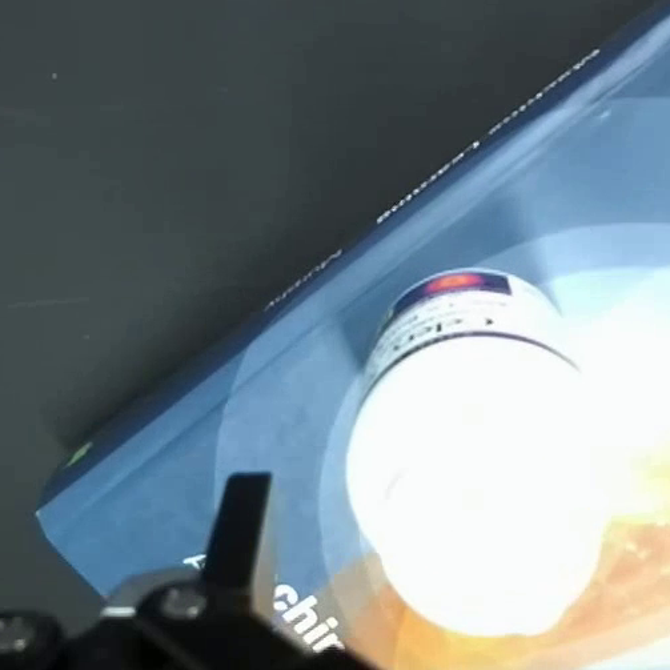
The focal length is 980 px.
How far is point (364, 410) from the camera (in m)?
0.202
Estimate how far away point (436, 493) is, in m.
0.186
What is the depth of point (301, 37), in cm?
28.4
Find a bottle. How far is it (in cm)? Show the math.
Position in the image: (474, 473)
Endpoints: (346, 474), (591, 438)
Apparent span = sqrt((591 - 346)^2 + (474 - 438)^2) = 248 px
Physical span ≈ 4.9 cm
Distance = focal length * physical span / apparent span = 980 * 4.9 / 248 = 19.4 cm
